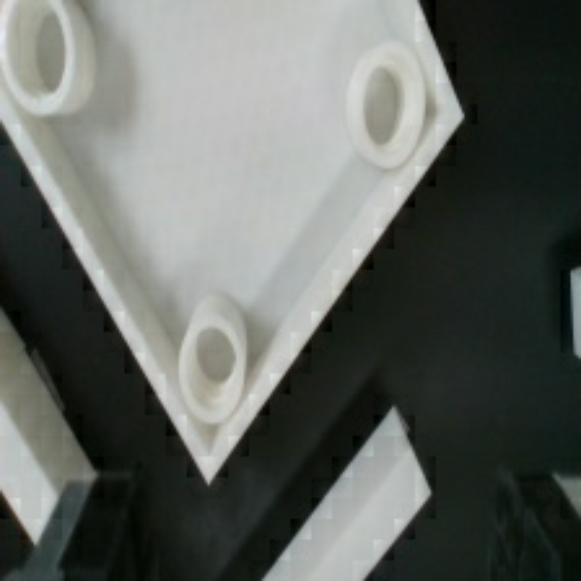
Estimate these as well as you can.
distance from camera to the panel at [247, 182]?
roughly 22.2 cm
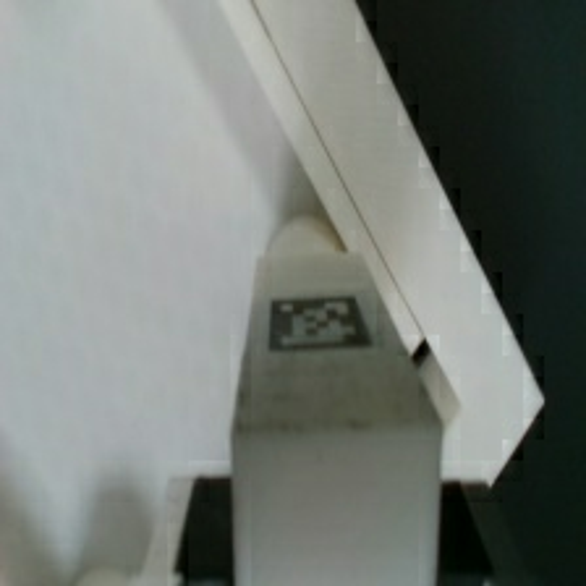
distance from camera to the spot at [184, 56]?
roughly 13.8 cm
